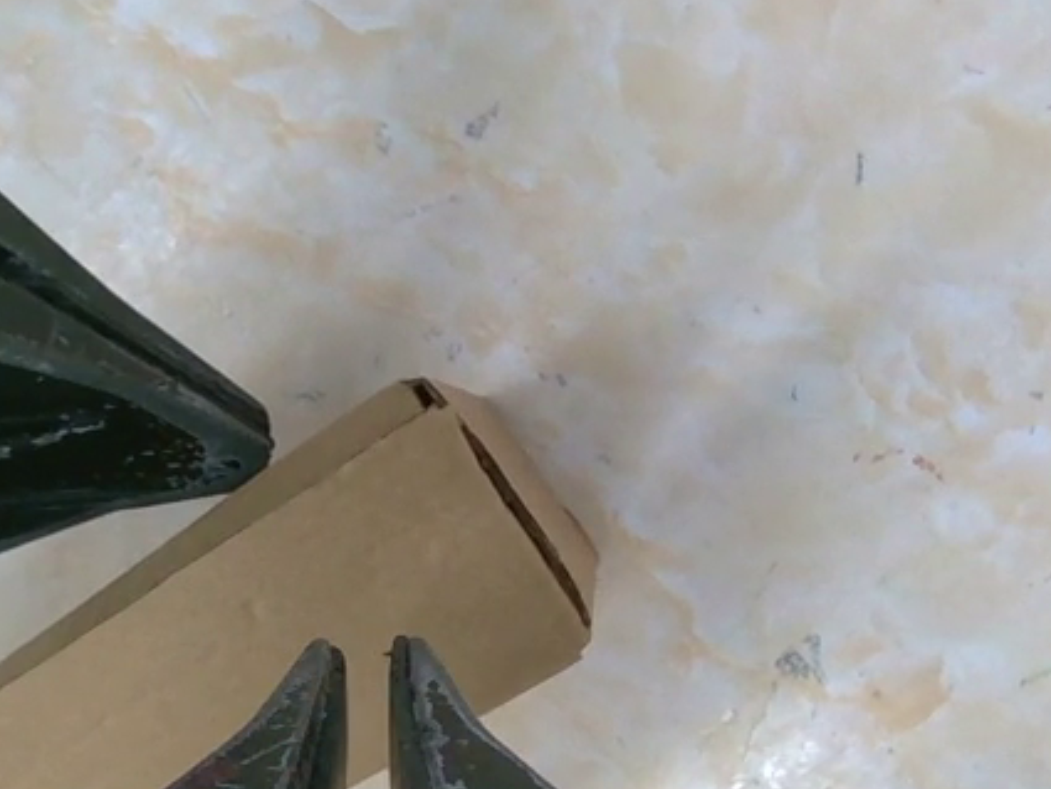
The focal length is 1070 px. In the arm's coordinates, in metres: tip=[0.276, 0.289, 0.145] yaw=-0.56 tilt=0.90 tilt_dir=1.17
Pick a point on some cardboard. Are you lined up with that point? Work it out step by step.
Cardboard: pixel (399, 535)
Going straight down, the gripper lands at: (402, 639)
Error right in the image ≈ 0.000 m
Error up in the image ≈ 0.017 m
Image right, in the arm's axes = (cos(yaw), sin(yaw)) = (cos(-0.56), sin(-0.56)) = (0.847, -0.531)
Image up, in the arm's axes = (-sin(yaw), cos(yaw)) = (0.531, 0.847)
Move = error right * image right + error up * image up = 0.000 * (0.847, -0.531) + 0.017 * (0.531, 0.847) = (0.009, 0.014) m
Goal = tip + move = (0.276, 0.289) + (0.009, 0.014) = (0.285, 0.303) m
Distance to move = sqrt(0.009^2 + 0.014^2) = 0.017 m
Lined up (within 0.02 m)? 0.017 < 0.02, so yes
